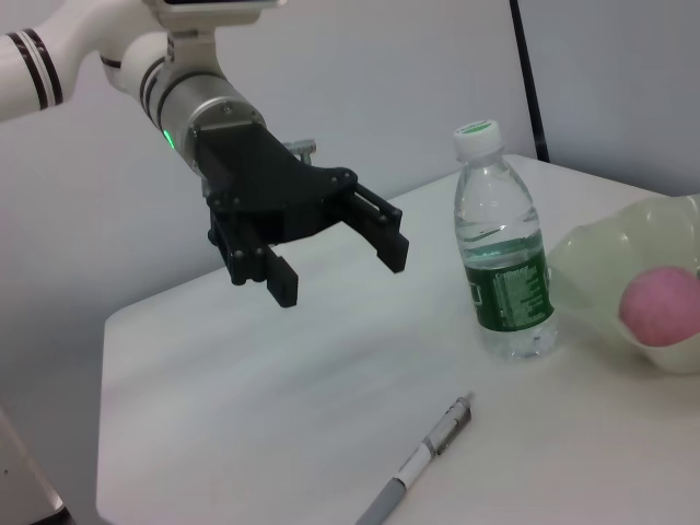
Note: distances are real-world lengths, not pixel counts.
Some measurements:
Euclidean point x=579, y=60–point x=415, y=435: 51.9 centimeters
range point x=536, y=451 to point x=388, y=121: 56.4 centimeters
camera-to-point x=579, y=60 distance: 77.2 centimeters
